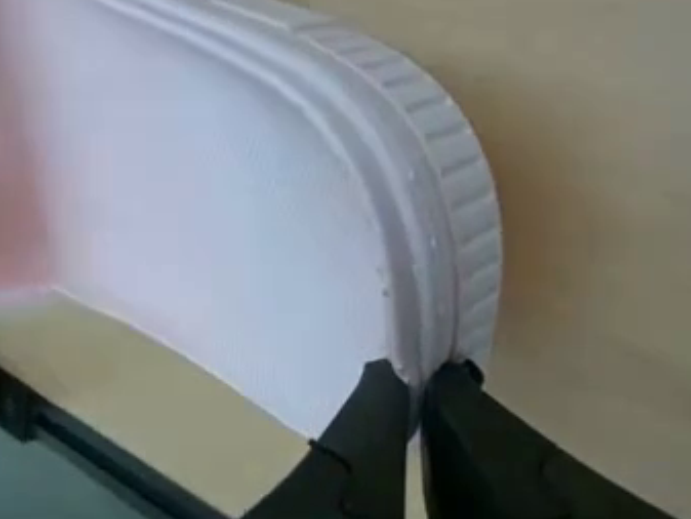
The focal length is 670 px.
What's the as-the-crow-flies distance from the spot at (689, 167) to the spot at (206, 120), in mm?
The distance is about 105 millimetres.
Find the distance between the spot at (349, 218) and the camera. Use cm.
It's about 13.0 centimetres away.
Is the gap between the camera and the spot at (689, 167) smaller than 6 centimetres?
No
